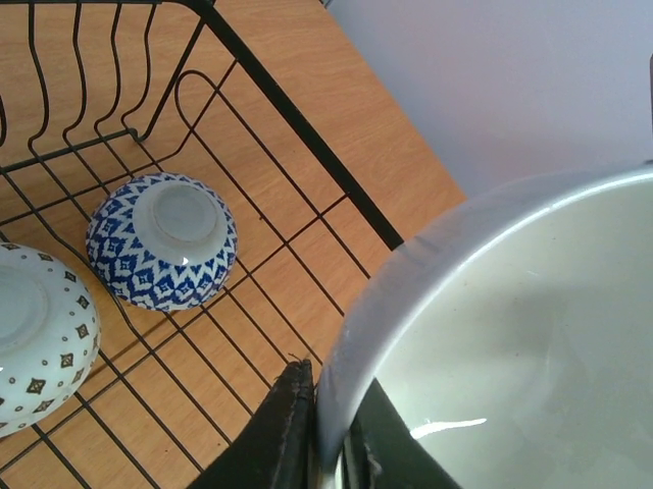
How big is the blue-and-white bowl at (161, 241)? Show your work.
True size ≈ 10.6 cm
Opposite edges: (121, 186), (208, 298)
Size in pixels = √((208 − 121)² + (298 − 186)²) = 142 px
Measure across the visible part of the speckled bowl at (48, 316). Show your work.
True size ≈ 9.2 cm
Opposite edges: (49, 256), (49, 413)
Size in pixels = 413 − 256 = 157 px
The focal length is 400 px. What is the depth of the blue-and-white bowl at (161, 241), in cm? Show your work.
Depth = focal length × true size ÷ size in pixels = 400 × 10.6 ÷ 142 = 29.9 cm
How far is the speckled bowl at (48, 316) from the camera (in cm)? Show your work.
Depth = focal length × true size ÷ size in pixels = 400 × 9.2 ÷ 157 = 23.4 cm
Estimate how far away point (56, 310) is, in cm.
22.4
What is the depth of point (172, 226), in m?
0.284
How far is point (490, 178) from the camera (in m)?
0.757
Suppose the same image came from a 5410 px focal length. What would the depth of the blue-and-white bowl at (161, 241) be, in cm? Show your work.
Depth = focal length × true size ÷ size in pixels = 5410 × 10.6 ÷ 142 = 403.8 cm
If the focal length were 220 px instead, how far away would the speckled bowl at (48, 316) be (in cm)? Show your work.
Depth = focal length × true size ÷ size in pixels = 220 × 9.2 ÷ 157 = 12.9 cm
